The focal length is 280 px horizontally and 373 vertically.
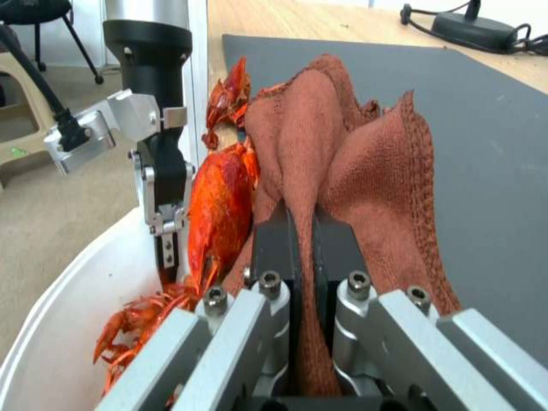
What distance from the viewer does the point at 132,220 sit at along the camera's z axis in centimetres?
26.1

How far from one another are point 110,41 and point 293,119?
16.0 centimetres

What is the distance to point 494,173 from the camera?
23.2cm

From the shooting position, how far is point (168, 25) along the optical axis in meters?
0.224

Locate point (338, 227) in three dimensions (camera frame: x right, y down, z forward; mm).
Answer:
(26, 5, 112)

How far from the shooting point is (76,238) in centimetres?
108.4

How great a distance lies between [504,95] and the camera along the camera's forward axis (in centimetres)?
35.4

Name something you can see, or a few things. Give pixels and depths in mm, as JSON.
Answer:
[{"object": "container", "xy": [85, 297], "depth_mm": 224}]

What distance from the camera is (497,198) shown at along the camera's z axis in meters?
0.208

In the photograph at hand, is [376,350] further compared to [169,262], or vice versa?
[169,262]

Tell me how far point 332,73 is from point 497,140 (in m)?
0.208

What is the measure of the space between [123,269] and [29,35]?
251.0 centimetres

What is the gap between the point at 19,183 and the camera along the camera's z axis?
4.085ft

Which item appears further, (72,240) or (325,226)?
(72,240)

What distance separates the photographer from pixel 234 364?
0.063 metres

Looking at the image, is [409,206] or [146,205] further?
[146,205]

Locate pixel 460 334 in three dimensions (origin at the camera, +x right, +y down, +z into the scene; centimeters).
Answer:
(4.7, 2.4, 7.1)

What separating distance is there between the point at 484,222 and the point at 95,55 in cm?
277.6
